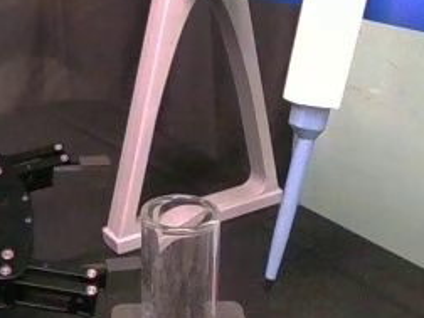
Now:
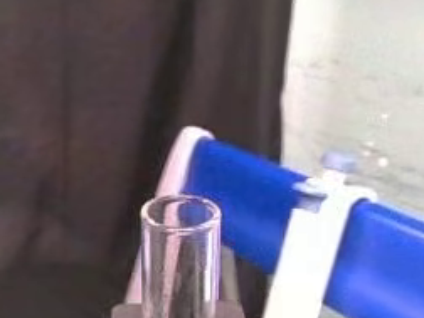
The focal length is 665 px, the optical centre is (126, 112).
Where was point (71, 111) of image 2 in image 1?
out of view
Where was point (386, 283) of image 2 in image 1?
out of view
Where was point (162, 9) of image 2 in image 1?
out of view
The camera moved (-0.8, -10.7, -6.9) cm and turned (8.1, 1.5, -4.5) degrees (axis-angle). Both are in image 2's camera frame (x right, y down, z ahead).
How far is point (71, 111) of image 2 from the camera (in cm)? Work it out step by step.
In image 1: out of view, so can't triangulate
Depth ~ 84.7 cm
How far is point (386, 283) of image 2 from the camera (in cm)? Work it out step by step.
In image 1: out of view, so can't triangulate
Depth ~ 37.1 cm
